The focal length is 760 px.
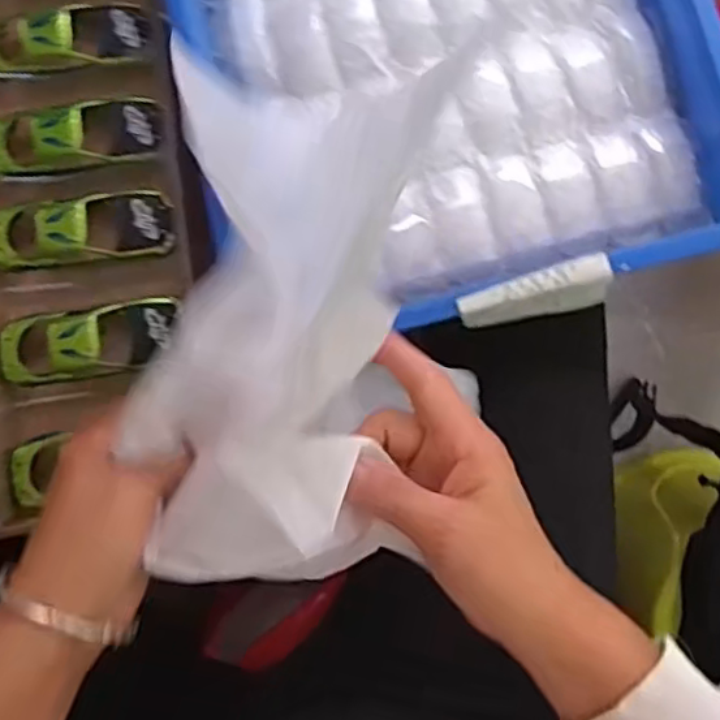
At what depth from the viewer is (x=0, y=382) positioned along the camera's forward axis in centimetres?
58.2

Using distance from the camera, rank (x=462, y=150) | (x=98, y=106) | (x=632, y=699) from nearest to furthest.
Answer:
(x=632, y=699), (x=462, y=150), (x=98, y=106)

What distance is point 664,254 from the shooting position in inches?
18.51

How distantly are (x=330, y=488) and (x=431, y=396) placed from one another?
6.2 centimetres

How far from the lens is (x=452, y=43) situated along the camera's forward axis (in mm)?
525

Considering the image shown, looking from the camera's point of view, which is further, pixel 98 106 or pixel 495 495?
pixel 98 106

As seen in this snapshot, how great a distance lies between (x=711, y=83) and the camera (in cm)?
49.2

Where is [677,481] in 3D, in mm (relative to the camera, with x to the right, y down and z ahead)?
(377, 136, 898)

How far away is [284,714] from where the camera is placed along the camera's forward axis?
0.596 meters

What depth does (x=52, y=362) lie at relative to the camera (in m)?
0.563

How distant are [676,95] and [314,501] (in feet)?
1.315

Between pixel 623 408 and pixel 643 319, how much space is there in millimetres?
121

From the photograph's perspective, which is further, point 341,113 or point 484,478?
point 341,113

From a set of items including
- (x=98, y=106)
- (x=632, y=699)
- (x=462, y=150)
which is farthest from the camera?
(x=98, y=106)

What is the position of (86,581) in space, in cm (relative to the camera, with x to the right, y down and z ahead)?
(-11.5, 9.1, 37.0)

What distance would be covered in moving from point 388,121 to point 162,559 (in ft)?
1.030

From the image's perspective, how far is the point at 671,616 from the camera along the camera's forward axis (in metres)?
0.748

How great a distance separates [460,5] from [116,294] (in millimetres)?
334

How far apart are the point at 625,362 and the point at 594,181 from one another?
530 millimetres

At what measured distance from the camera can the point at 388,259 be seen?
52.7 cm

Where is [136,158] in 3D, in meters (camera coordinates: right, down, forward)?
(-0.166, -0.156, 0.579)

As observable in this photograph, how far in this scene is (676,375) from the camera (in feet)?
3.298
